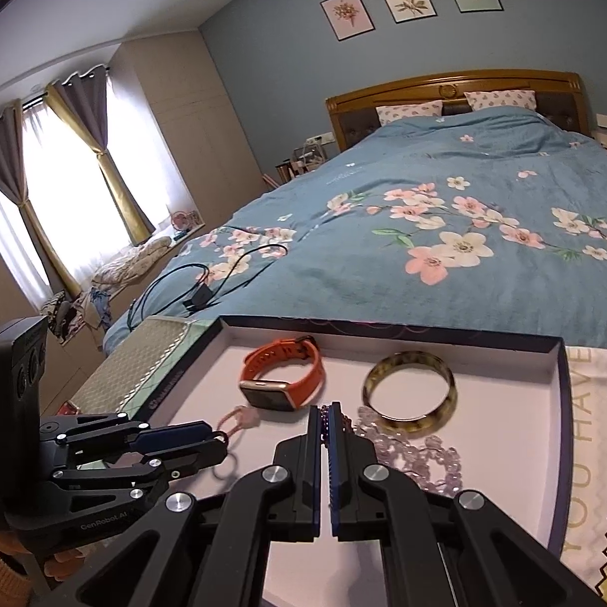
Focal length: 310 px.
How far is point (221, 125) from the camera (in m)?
2.14
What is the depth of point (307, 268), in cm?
49.4
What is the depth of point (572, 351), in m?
0.16
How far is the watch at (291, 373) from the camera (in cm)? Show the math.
Physical span ≈ 6.3 cm
Edge pixels: (239, 387), (322, 365)
Apparent span = sqrt((322 - 239)^2 + (387 - 365)^2) = 86 px
Distance from the camera = focal length * physical span / apparent span = 310 * 6.3 / 86 = 22.7 cm
